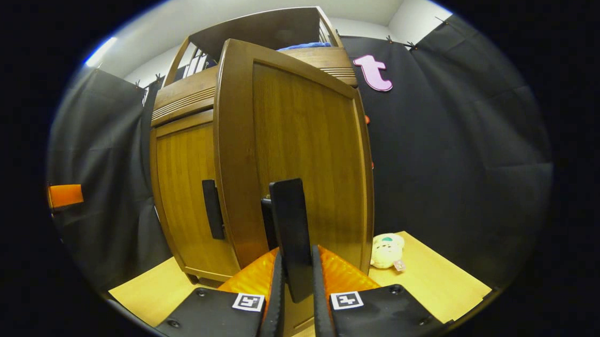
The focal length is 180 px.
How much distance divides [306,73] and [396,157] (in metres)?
0.759

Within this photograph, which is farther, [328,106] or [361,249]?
[361,249]

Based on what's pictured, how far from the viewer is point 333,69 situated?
32.4 cm

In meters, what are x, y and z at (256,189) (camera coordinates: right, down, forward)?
(-0.040, 0.021, 0.151)

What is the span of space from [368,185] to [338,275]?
260 mm

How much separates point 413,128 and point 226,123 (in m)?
0.956

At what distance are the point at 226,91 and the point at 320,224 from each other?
0.691 ft

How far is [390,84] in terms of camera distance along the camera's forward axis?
0.773 metres

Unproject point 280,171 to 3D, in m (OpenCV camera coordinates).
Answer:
(-0.021, 0.004, 0.177)

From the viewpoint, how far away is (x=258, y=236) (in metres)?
0.146

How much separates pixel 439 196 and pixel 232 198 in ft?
3.425

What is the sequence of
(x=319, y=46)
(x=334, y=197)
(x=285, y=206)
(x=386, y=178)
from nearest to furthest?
(x=285, y=206) → (x=334, y=197) → (x=319, y=46) → (x=386, y=178)

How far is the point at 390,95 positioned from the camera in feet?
2.551

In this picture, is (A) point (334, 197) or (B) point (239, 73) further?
(A) point (334, 197)

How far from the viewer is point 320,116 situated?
234 mm

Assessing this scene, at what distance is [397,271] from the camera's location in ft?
1.428

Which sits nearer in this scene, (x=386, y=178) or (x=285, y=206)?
(x=285, y=206)

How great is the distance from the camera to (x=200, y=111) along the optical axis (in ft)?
1.125

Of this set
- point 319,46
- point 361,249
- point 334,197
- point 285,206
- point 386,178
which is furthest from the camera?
point 386,178

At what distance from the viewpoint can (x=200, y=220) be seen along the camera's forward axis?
354 mm

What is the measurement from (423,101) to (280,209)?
1.096 metres

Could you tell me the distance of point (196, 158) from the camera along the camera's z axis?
34.8 centimetres

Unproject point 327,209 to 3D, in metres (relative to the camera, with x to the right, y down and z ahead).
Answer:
(0.039, 0.065, 0.232)
